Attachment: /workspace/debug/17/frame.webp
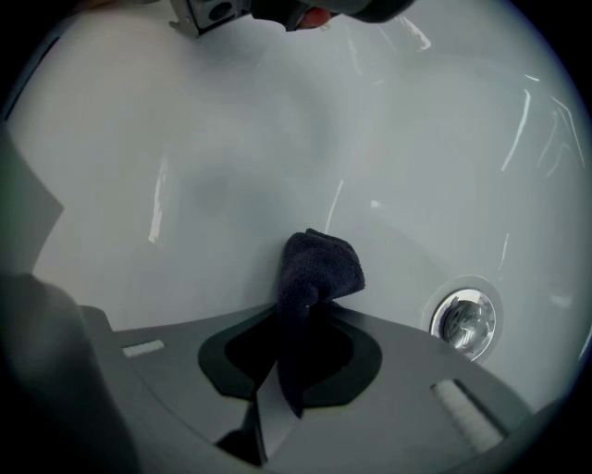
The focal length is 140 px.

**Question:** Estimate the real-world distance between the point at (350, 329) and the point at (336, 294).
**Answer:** 2.4 centimeters.

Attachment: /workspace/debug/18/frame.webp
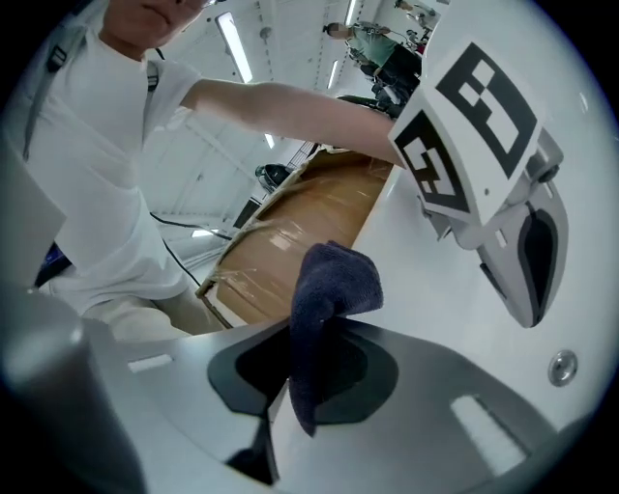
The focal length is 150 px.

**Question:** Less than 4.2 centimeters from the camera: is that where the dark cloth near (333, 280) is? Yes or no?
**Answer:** No.

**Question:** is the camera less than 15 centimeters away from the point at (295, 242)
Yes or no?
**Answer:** No.

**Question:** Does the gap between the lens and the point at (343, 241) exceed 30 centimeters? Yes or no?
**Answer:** No.

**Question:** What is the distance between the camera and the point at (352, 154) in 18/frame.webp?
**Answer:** 22.8 centimeters.

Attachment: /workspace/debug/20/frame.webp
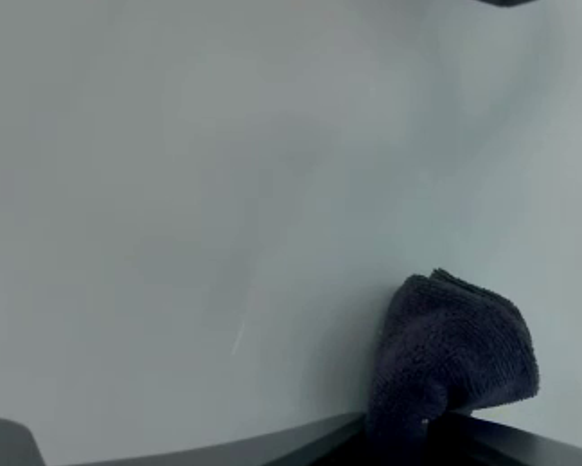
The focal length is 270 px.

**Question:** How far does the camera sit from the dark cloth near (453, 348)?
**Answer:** 6.8 centimeters.

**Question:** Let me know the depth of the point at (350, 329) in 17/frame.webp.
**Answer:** 6.1 centimeters.

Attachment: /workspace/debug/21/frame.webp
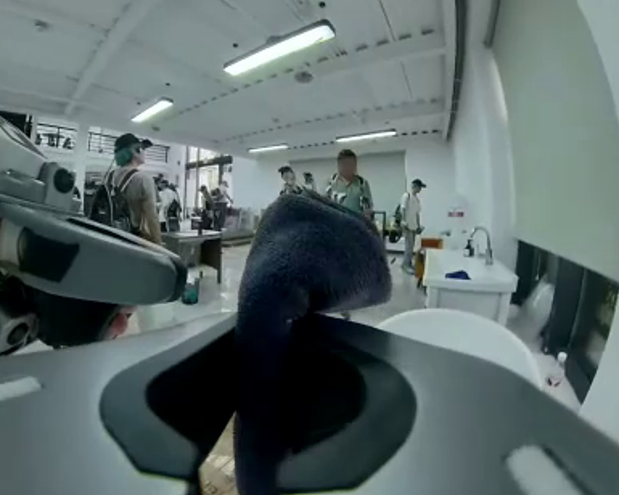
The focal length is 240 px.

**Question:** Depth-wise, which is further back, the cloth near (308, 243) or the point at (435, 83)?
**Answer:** The point at (435, 83).

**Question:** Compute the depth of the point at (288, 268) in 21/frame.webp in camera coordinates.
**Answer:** 8.6 centimeters.

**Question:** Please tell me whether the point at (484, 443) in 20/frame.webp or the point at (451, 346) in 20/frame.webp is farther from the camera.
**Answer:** The point at (451, 346) in 20/frame.webp.

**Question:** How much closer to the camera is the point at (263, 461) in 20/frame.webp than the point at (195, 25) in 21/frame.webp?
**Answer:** 145.2 centimeters.

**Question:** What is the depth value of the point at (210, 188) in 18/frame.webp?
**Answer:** 311.2 centimeters.

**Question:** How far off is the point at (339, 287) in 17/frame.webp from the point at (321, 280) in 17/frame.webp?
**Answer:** 1.3 centimeters.

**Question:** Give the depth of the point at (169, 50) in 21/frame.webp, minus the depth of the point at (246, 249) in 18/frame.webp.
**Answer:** 163.3 centimeters.

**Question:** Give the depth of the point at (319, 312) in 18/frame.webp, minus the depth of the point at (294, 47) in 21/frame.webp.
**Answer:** -157.6 centimeters.

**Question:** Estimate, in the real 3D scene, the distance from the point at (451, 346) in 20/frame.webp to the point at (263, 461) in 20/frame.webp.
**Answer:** 6.6 centimeters.

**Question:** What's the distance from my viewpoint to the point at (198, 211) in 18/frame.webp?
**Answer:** 324.3 centimeters.

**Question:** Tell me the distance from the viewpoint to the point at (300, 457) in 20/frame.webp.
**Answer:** 6.2 centimeters.

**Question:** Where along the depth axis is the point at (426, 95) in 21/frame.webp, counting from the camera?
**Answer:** 332.5 centimeters.

